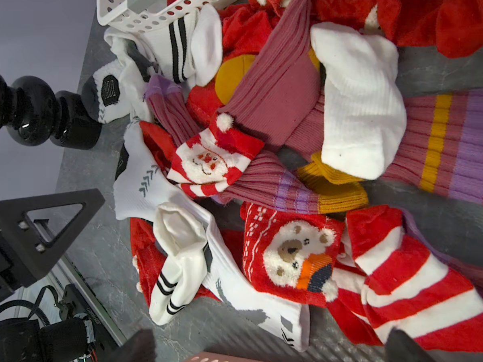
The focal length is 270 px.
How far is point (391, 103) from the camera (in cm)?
20.9
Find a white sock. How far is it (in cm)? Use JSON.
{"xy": [366, 119], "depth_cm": 20.9}
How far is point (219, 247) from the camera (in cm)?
26.6
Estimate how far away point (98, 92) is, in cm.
46.4
